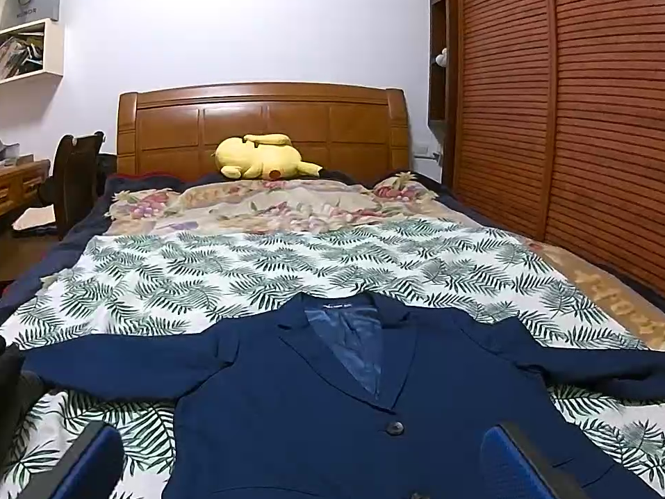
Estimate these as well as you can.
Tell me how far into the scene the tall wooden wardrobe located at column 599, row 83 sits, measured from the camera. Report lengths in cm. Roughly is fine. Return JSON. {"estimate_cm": 81}
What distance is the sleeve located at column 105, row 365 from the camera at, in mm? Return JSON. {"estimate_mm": 516}
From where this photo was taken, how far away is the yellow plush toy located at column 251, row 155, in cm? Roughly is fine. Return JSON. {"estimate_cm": 172}
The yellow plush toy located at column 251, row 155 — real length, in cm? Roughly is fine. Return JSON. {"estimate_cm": 37}
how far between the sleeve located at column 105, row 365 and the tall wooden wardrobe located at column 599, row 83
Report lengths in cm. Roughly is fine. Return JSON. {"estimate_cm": 127}
